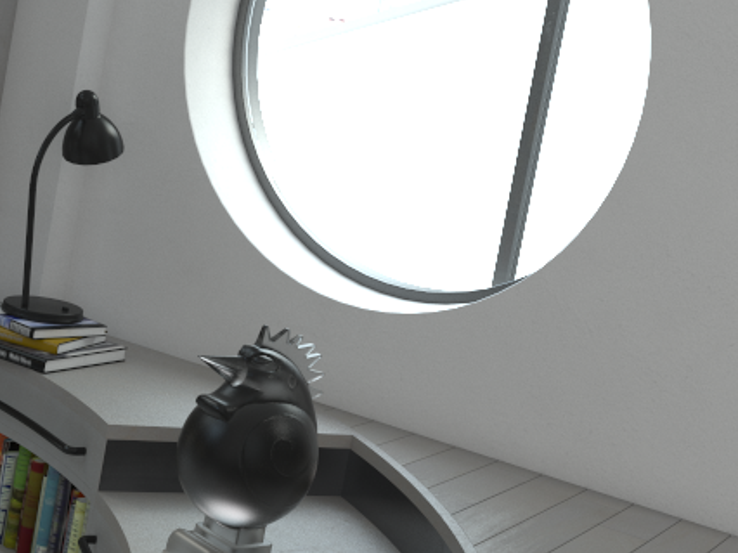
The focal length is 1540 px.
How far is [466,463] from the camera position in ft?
13.5

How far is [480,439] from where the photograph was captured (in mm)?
4239

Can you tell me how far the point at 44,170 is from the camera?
4.75 metres

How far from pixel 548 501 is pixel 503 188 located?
2074cm

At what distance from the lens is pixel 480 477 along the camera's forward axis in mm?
4007

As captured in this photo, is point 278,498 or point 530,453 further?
point 530,453

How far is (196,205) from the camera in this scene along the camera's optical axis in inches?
183

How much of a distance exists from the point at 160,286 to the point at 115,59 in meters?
0.72

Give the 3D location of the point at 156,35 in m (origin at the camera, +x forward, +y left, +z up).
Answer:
(4.69, 0.65, 0.74)

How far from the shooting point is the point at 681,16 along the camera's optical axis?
391 centimetres

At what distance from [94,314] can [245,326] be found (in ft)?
1.84

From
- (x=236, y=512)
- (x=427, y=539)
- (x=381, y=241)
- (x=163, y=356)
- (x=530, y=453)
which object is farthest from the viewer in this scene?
(x=381, y=241)

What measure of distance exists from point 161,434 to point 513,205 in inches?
718

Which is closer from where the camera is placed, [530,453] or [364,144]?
[530,453]

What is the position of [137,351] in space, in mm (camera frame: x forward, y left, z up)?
(4689, 701, -224)

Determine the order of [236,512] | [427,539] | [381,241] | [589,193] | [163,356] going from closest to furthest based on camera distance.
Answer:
[236,512] < [427,539] < [163,356] < [381,241] < [589,193]

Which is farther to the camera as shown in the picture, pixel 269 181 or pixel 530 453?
pixel 269 181

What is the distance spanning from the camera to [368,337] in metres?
4.39

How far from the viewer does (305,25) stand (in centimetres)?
3534

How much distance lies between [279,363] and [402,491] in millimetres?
623

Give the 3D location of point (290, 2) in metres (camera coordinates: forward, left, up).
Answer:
(35.20, 1.82, 6.32)

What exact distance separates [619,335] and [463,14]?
2088 cm

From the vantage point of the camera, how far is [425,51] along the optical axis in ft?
80.7
